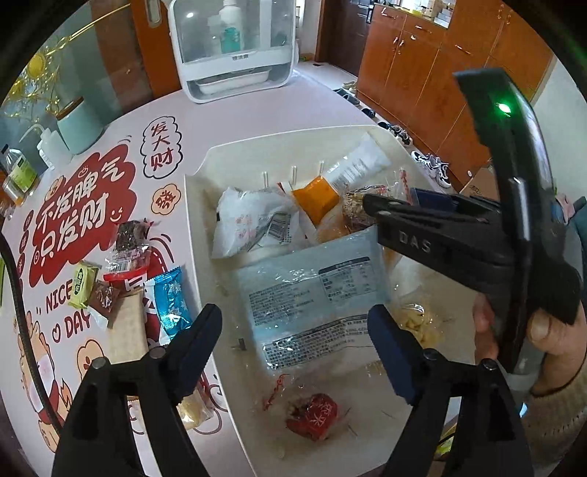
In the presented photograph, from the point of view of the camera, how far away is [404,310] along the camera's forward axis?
7.95 inches

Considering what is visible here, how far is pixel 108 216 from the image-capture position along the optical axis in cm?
26.5

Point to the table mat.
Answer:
(84, 217)

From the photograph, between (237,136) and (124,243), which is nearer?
(124,243)

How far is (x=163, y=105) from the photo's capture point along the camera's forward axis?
40.6cm

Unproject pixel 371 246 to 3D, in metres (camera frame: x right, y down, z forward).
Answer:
(0.066, -0.002, 0.180)

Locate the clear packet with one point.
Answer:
(312, 294)

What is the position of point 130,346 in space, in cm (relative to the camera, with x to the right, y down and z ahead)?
(-16.7, 10.2, 17.3)

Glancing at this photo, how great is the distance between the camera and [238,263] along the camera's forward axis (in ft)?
0.745

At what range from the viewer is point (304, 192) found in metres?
0.268

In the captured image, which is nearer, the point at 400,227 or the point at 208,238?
the point at 400,227

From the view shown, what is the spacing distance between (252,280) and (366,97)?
2.159m

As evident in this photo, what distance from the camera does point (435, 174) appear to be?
4.298 ft

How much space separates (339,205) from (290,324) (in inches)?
5.47

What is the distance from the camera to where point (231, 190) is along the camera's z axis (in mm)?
239

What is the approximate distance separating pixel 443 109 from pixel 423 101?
18.0cm

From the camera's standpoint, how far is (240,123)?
35.9 cm

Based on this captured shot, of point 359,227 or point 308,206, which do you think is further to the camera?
point 308,206

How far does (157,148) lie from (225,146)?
0.753 feet
